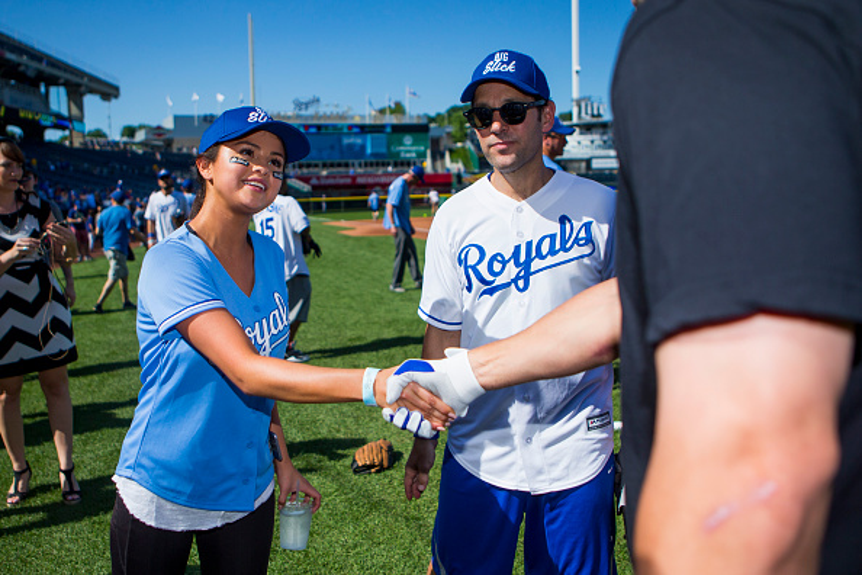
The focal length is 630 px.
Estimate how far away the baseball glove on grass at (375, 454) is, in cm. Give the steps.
Opposite edges: (352, 461), (393, 461)
Physical size ≈ 34.2 cm
Size in the image = 393 − 352 = 41 px
Depth = focal length × physical size / size in the image = 630 × 34.2 / 41 = 525.5 cm
